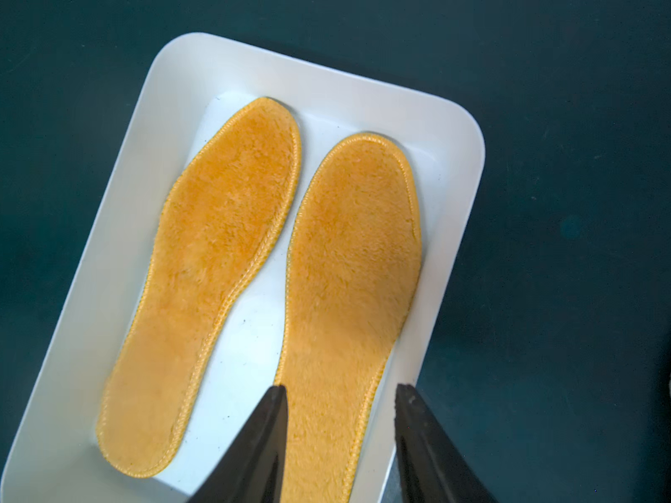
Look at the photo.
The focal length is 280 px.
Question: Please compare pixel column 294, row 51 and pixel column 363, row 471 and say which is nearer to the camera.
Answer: pixel column 363, row 471

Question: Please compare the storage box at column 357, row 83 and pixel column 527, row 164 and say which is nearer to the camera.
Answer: the storage box at column 357, row 83

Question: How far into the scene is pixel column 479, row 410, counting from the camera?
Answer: roughly 17.1 cm

